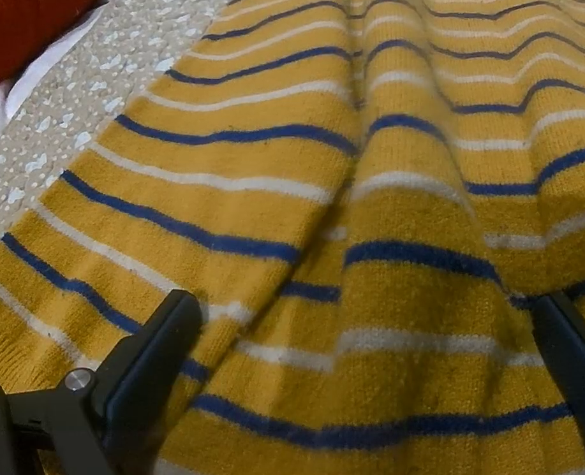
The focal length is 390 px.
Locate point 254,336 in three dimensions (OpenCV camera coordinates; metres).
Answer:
(-0.011, 0.027, 0.105)

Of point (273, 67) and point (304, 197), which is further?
point (273, 67)

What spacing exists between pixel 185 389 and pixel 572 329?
0.324ft

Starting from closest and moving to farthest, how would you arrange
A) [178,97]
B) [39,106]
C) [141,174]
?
[141,174], [178,97], [39,106]

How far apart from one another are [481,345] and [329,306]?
0.041 m

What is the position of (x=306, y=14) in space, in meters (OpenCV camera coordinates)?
(0.003, -0.108, 0.169)

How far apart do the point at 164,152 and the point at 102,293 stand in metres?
0.066

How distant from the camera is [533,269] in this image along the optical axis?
94 mm

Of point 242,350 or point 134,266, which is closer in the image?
point 242,350

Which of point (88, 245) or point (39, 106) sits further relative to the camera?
point (39, 106)

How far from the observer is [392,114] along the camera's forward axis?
4.12 inches

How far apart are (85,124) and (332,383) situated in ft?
0.661

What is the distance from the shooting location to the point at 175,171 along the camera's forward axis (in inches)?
5.80

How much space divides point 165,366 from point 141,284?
1.40 inches

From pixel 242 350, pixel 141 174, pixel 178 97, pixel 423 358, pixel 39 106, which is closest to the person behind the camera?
pixel 423 358

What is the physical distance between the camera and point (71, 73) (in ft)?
0.832

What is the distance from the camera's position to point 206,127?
15.8 centimetres

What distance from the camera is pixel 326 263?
11.0 centimetres

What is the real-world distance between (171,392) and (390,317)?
62 millimetres

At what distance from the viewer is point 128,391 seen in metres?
0.079

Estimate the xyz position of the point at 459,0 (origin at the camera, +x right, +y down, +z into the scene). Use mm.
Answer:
(91, -133, 176)

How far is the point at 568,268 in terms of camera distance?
8.8 cm

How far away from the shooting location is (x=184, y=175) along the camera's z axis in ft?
0.469
